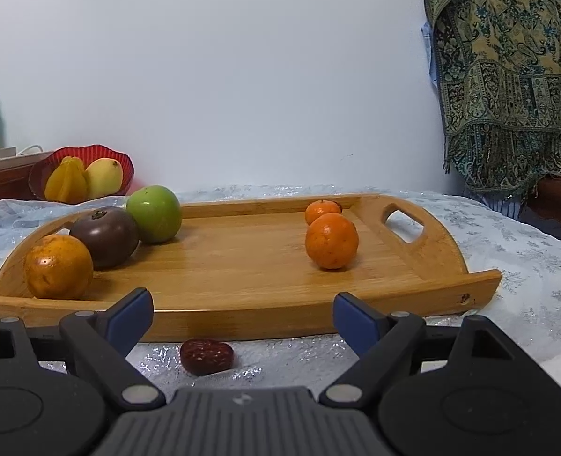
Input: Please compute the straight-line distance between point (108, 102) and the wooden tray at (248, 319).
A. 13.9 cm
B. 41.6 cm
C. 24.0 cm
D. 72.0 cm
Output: D
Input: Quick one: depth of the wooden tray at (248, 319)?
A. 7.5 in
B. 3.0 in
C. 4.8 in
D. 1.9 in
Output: A
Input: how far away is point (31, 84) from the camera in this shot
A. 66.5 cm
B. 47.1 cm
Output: A
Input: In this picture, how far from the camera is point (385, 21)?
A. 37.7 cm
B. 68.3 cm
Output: B
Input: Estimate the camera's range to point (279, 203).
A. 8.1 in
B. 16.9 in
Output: B
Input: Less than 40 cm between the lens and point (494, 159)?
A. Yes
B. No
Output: B
